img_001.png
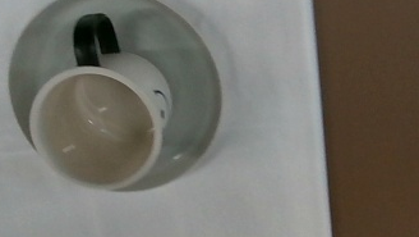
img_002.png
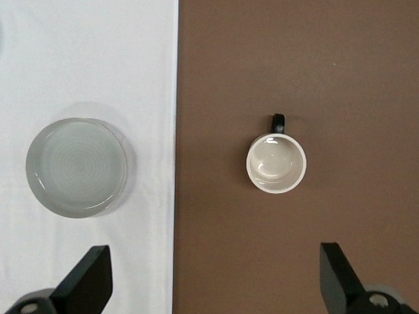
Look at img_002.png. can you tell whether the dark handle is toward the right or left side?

right

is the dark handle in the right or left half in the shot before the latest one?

left

